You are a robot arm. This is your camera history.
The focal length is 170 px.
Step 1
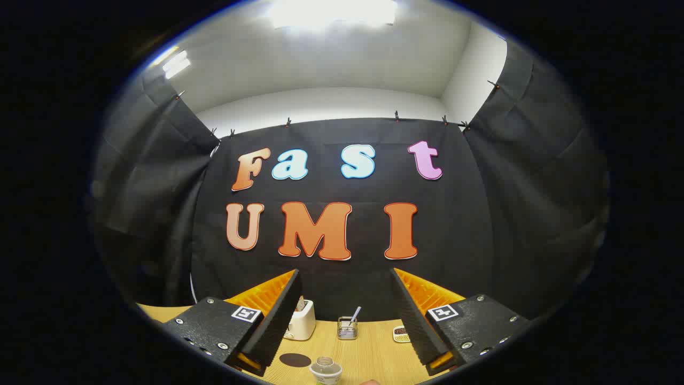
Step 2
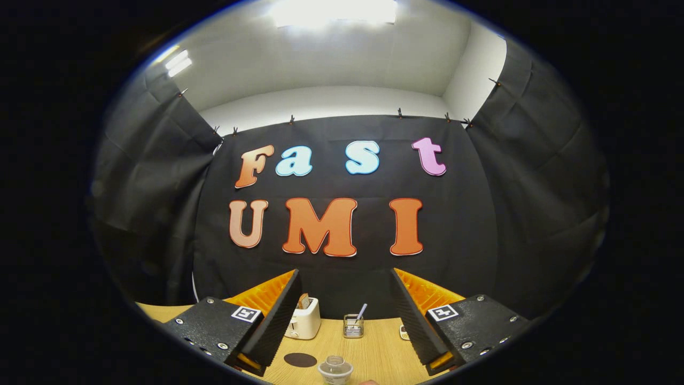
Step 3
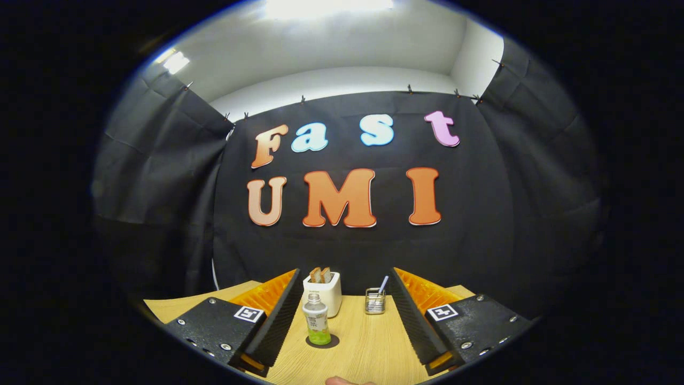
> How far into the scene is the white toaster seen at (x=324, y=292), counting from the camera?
43 centimetres
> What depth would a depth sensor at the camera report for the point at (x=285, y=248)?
76 centimetres
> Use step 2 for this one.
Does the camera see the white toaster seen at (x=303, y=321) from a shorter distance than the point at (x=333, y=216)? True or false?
True
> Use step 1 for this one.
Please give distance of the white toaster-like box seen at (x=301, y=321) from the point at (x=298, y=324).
2 centimetres
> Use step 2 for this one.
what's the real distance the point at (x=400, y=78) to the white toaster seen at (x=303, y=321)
247 centimetres
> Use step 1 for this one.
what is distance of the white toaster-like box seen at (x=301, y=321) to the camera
40 centimetres
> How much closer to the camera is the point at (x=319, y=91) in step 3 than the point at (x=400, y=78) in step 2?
41 centimetres
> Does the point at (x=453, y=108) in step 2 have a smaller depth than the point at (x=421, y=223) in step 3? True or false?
False
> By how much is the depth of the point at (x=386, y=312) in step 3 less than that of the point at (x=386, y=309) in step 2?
13 centimetres
